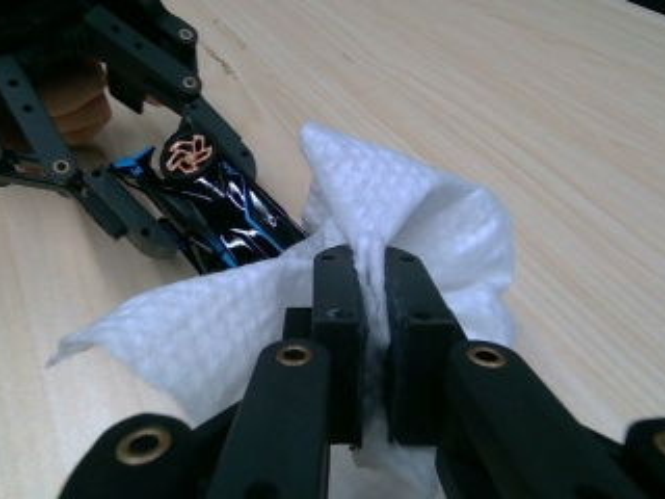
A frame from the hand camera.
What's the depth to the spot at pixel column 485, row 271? Approximately 0.125 meters
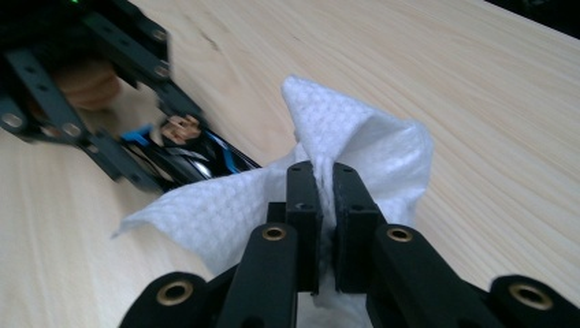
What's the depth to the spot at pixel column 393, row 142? Approximately 0.125 meters
